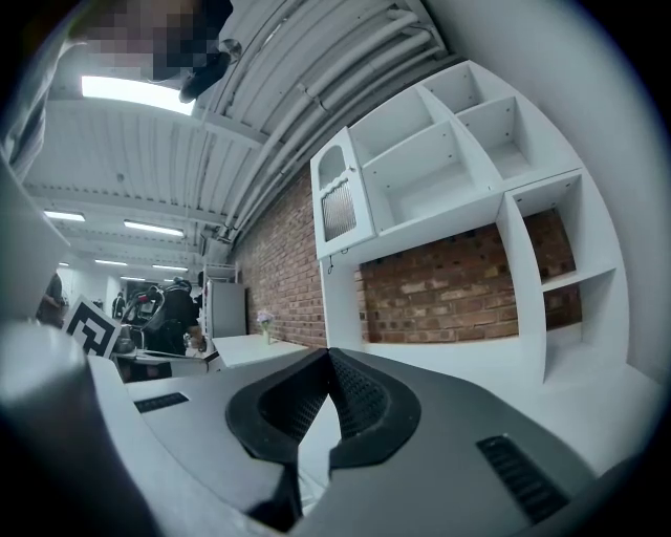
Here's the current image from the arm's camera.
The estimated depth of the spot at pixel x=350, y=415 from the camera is 0.075 meters.
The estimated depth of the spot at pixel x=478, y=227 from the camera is 0.470 meters.
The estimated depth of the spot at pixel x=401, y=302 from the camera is 0.725 meters.
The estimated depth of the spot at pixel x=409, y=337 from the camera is 0.675 meters.
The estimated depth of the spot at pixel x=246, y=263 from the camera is 2.344 meters.
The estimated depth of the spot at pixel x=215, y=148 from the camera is 1.305 meters.
